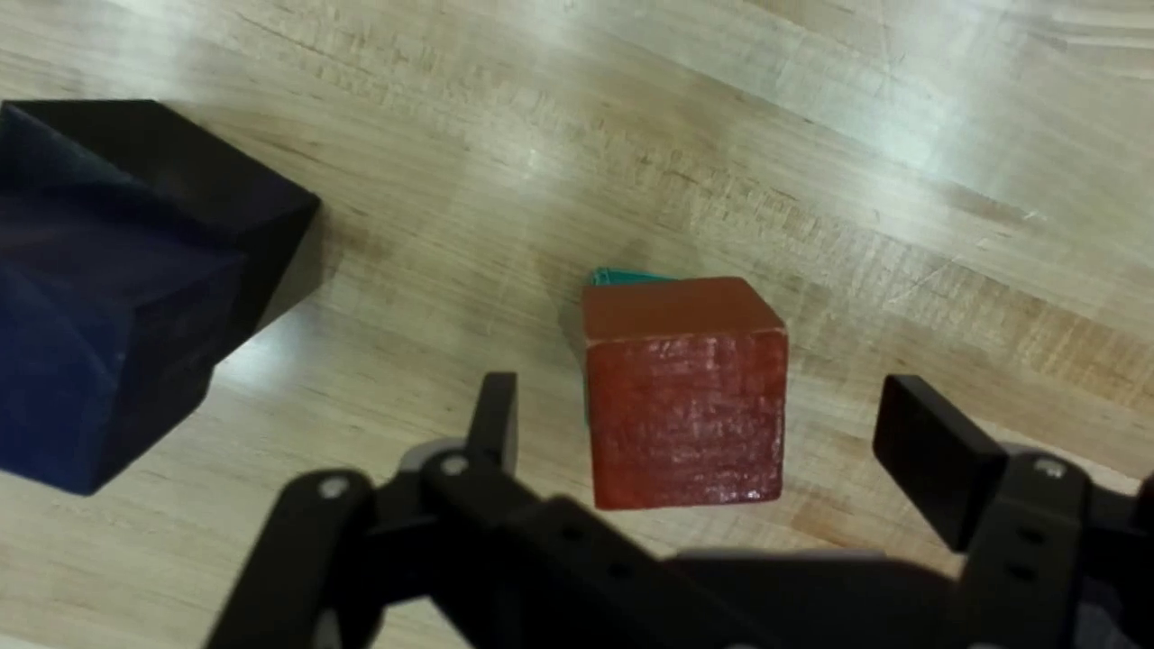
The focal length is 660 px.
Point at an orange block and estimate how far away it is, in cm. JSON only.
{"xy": [685, 414], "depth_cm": 17.3}
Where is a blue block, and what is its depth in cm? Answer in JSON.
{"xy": [64, 378], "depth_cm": 13.9}
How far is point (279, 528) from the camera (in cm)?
9.5
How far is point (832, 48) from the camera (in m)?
0.23
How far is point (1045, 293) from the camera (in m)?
0.26
